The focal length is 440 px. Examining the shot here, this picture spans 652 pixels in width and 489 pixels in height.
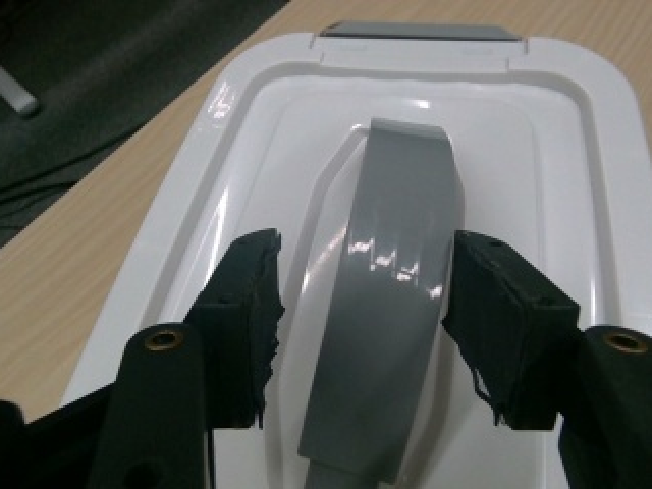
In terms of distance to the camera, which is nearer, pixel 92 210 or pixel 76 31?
pixel 92 210

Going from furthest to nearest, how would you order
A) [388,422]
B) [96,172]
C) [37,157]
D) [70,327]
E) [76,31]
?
[76,31], [37,157], [96,172], [70,327], [388,422]

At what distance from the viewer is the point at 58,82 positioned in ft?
4.804

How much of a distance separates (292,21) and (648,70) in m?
0.309

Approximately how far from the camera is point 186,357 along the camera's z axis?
0.065 meters

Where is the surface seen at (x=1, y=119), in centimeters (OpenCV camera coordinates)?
(-103.7, -40.0, 140.5)

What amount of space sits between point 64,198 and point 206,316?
341 millimetres

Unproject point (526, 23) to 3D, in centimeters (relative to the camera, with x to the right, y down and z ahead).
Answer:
(17.7, -19.5, 38.6)

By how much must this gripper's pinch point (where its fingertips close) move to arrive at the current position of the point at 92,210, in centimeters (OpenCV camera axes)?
(-19.2, -3.4, 23.1)

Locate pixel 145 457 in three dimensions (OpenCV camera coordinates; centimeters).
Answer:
(-1.9, 2.3, 4.7)

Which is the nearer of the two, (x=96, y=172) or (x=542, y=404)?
(x=542, y=404)

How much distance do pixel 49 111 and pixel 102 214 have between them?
4.372 feet

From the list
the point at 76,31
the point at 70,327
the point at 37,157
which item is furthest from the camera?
the point at 76,31

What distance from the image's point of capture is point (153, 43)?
1.506 m

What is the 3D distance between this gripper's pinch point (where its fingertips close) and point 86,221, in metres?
0.299

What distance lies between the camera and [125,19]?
160.2 centimetres

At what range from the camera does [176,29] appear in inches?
60.25

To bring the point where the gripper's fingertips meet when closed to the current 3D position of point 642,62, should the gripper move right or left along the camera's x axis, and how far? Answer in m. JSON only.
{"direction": "right", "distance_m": 0.241}

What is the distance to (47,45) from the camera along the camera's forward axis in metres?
1.580

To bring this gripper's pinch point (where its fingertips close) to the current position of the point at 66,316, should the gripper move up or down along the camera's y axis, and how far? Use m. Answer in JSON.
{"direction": "down", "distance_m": 0.042}

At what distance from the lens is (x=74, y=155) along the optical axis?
1.281m

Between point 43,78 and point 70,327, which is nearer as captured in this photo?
point 70,327

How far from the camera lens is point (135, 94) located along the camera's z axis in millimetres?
1386

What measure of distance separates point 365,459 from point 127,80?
1.587 meters

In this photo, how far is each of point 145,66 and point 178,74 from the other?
0.439ft

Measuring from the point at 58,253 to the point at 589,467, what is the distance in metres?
0.357

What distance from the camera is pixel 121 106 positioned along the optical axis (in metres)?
1.364
